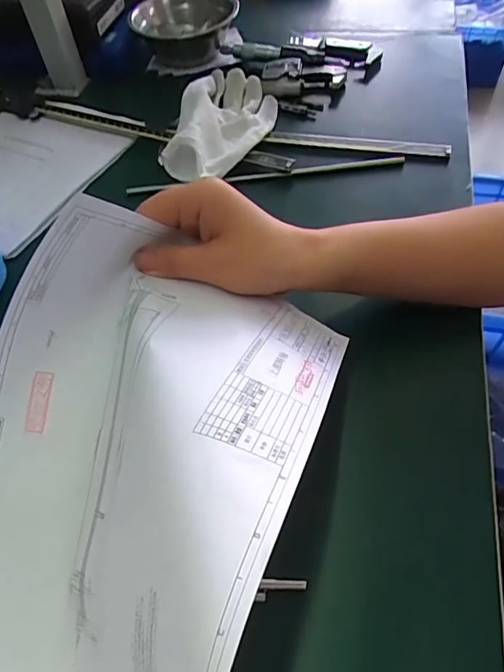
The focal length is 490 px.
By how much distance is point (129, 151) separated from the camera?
1.594ft

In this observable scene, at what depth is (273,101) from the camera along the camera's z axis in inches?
19.41

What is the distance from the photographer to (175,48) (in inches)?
21.38

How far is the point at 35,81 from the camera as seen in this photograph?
55.8cm

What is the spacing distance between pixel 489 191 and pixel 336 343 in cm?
60.1

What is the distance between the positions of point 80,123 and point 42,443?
0.376m

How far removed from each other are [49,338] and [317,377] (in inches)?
6.14

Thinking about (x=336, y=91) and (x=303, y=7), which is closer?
(x=336, y=91)

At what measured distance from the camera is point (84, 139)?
500 mm

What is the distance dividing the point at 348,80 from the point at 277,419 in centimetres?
45.0

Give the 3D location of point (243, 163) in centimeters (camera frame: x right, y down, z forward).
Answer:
(-0.8, -15.9, 45.0)

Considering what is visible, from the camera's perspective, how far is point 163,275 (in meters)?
0.296

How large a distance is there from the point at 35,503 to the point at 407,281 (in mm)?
258

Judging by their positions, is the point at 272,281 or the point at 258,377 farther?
the point at 272,281

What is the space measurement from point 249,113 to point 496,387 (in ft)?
1.617

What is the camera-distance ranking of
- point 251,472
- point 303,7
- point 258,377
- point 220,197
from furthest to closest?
point 303,7
point 220,197
point 258,377
point 251,472

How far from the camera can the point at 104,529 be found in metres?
0.228

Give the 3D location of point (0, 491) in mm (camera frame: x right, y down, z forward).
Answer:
(-136, 84, 263)

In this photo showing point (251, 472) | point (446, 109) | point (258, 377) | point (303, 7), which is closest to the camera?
point (251, 472)

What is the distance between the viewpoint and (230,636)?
0.491ft

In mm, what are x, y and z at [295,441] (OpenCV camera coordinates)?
(19, 45, 209)

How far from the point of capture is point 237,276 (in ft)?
0.931

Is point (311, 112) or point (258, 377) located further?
point (311, 112)
